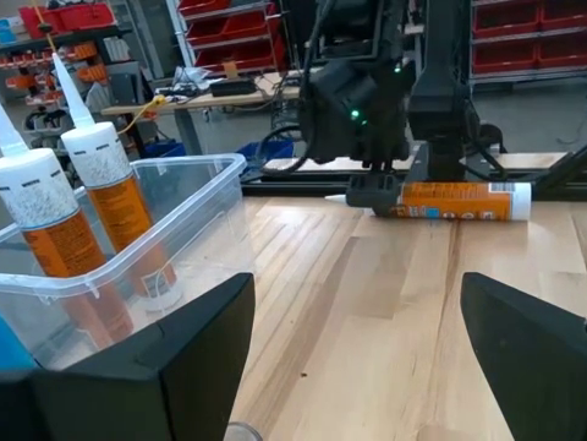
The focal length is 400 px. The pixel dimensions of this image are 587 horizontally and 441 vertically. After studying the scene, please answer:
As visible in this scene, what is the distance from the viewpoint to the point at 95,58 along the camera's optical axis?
261.1cm

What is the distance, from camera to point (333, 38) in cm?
38.9

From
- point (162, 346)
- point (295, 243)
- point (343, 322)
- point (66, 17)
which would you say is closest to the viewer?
point (162, 346)

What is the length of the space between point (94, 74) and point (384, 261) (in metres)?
2.696

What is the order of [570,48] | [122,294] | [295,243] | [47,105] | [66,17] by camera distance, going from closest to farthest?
[122,294] < [295,243] < [66,17] < [47,105] < [570,48]

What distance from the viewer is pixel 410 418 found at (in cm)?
29.8

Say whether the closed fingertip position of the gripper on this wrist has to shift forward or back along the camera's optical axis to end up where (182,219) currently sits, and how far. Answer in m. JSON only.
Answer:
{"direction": "forward", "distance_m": 0.238}

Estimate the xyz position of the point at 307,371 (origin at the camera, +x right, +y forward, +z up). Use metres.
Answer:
(0.013, 0.361, -0.138)

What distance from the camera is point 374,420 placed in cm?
30.4

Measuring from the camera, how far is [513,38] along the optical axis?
146.11 inches

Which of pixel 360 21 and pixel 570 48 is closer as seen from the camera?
pixel 360 21

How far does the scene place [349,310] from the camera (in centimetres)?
41.9

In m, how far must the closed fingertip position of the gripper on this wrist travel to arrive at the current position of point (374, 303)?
0.327

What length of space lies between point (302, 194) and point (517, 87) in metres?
4.350

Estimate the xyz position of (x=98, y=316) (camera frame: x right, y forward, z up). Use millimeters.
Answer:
(-147, 309, -73)

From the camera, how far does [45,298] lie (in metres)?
0.295

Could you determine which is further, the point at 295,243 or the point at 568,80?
the point at 568,80

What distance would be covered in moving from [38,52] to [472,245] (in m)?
3.020

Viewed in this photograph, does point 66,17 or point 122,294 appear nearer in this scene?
point 122,294

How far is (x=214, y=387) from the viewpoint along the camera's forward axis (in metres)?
0.079

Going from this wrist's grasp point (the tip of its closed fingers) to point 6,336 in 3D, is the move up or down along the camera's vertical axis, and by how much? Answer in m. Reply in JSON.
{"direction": "down", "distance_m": 0.026}

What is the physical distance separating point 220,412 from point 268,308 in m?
0.374

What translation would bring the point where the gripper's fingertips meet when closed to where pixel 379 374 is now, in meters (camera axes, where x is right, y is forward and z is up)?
(0.057, 0.232, -0.115)

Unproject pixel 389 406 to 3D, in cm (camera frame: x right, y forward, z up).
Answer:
(7.8, 31.1, -14.9)

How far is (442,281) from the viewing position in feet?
1.400

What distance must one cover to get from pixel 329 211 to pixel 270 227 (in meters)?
0.096

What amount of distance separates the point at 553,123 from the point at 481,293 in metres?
3.664
